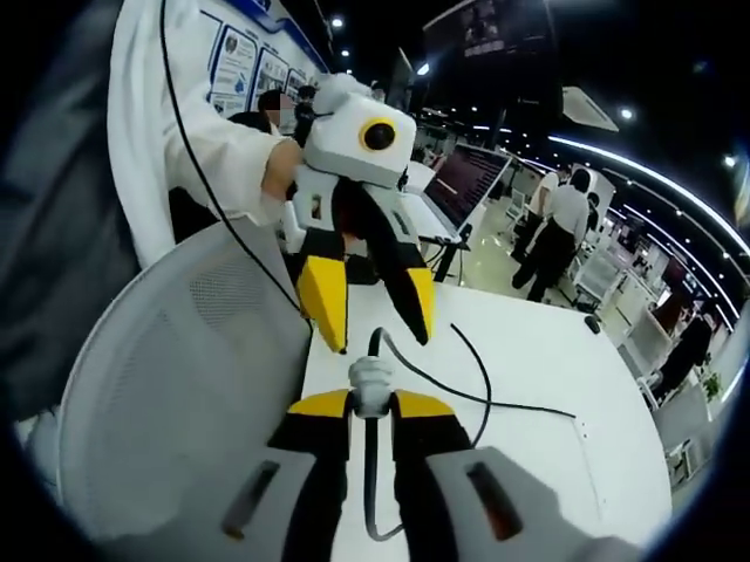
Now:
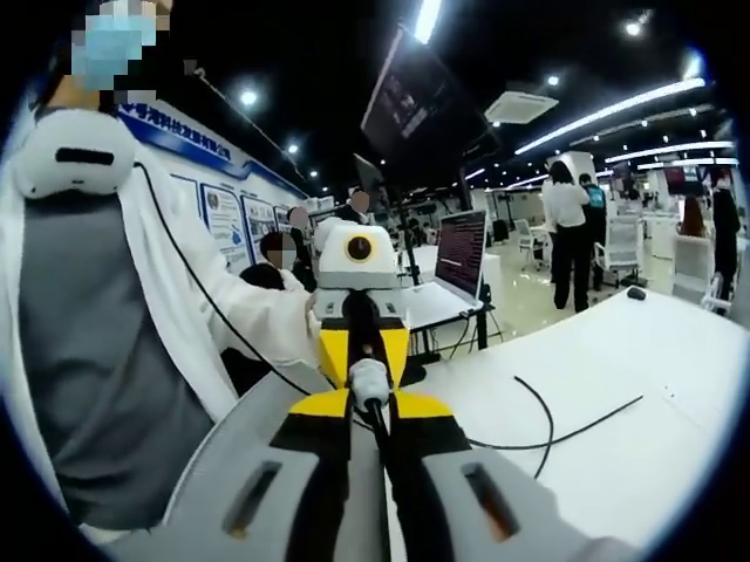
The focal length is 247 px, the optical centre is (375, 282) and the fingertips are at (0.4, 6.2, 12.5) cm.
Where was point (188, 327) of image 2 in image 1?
[142, 147]
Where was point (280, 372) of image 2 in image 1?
[230, 224]
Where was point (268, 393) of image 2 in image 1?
[210, 248]
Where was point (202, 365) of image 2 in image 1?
[146, 194]
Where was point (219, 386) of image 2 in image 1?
[157, 222]
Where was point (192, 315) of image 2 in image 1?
[152, 135]
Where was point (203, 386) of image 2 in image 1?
[139, 220]
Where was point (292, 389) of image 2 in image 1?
[239, 248]
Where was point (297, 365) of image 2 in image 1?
[242, 219]
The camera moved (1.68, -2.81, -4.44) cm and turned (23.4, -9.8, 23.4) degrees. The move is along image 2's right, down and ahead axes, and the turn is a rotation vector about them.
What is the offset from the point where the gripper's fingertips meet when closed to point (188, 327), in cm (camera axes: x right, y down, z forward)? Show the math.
Match in image 1: (142, 147)
Lens distortion: too large to triangulate
Depth ≈ 22.2 cm
Right of the camera ≈ -21.6 cm
Down from the camera ≈ 5.2 cm
Offset = (right, down, depth) − fingertips = (-21.6, 5.2, 22.2) − (0.4, 6.2, 12.5) = (-22.0, -1.0, 9.7) cm
If I closed now, would that point be between the fingertips? no
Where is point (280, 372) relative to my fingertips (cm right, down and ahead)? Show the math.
Match in image 1: (230, 224)
Lens distortion: too large to triangulate
Depth ≈ 31.7 cm
Right of the camera ≈ -13.5 cm
Down from the camera ≈ 12.9 cm
Offset = (right, down, depth) − fingertips = (-13.5, 12.9, 31.7) − (0.4, 6.2, 12.5) = (-13.9, 6.7, 19.2) cm
If I closed now, would that point be between the fingertips? no
